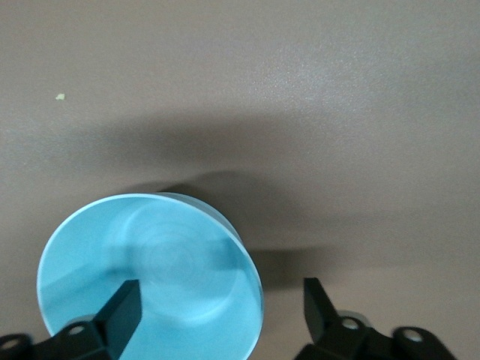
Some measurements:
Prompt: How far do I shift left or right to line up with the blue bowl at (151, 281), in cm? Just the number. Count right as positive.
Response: -5.1

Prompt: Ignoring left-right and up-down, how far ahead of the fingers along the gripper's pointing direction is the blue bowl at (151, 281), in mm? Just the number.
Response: 32

